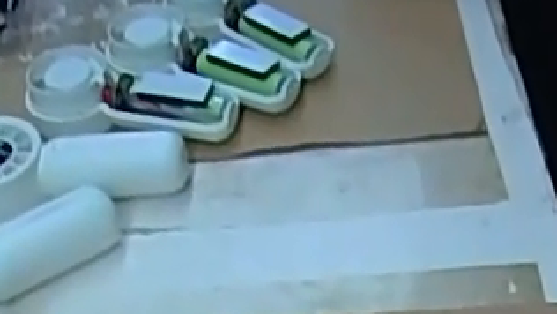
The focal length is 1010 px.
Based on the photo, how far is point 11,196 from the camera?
0.471 m

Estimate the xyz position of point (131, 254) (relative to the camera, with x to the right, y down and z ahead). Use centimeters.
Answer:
(-6.6, 4.4, 45.3)

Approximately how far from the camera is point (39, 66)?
512mm

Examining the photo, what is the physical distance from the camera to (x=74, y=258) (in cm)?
44.7

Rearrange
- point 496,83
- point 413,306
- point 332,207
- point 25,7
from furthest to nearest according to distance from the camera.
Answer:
point 25,7 > point 496,83 > point 332,207 > point 413,306

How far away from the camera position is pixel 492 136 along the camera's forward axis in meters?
0.478

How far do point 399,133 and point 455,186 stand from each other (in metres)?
0.046

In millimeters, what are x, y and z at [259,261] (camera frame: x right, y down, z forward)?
(-8, 46, 438)

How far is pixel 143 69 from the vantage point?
1.708 feet

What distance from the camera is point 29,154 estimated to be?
1.533ft

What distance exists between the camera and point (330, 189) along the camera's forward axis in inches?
18.24

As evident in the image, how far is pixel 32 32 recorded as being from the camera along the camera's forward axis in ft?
1.889

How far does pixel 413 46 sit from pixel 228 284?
0.176 meters

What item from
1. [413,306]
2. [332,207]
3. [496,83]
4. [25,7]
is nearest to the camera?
[413,306]

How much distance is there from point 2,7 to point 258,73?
195 mm

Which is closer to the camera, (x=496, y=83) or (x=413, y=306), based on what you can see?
(x=413, y=306)

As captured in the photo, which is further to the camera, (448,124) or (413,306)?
(448,124)

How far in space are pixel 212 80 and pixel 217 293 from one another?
0.409ft

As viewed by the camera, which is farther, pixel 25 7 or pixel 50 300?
pixel 25 7

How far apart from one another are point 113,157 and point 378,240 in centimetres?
13.0

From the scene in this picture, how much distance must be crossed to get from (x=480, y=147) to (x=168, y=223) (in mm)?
150

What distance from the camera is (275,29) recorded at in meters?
0.525

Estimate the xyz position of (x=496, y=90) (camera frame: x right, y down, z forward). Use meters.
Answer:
(0.109, -0.033, 0.505)
